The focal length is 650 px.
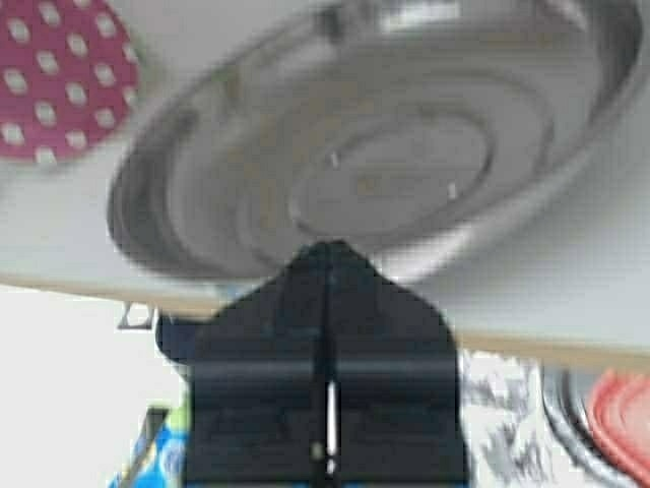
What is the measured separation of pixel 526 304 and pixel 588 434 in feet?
1.032

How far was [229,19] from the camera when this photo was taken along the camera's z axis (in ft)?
1.802

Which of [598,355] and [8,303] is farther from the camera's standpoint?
[8,303]

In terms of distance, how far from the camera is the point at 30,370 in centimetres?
84.9

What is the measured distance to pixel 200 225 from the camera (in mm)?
352

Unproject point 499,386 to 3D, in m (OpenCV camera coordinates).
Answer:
(0.117, 0.134, 0.544)

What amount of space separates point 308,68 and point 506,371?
0.302 meters

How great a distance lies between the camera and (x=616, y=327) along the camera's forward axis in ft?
0.757

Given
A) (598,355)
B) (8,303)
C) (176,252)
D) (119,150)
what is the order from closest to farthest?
(598,355), (176,252), (119,150), (8,303)

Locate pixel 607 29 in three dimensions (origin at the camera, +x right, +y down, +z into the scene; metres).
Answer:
(0.125, -0.098, 0.326)

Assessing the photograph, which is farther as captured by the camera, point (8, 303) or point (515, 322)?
point (8, 303)

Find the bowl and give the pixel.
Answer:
(355, 151)

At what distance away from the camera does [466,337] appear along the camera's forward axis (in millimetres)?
256

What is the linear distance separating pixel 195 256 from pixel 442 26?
21.1 cm

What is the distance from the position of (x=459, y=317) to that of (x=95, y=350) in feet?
2.276

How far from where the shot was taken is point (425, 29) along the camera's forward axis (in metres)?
0.414

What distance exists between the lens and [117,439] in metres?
0.705

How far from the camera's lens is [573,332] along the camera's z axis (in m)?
0.236
